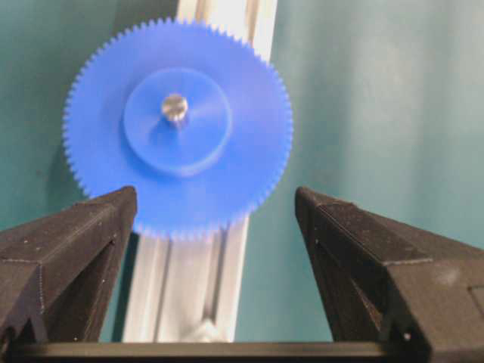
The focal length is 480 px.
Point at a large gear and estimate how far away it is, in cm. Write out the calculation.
Pixel: (202, 173)
Endpoints: (87, 60), (268, 194)
Apparent size = √((268 - 87)² + (194 - 60)²) = 225 px
Physical size ≈ 11.0 cm
Depth = focal length × physical size / apparent size = 480 × 11.0 / 225 = 23.5 cm
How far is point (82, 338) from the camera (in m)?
0.121
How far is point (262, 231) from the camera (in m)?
0.289
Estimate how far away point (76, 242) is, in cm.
10.9
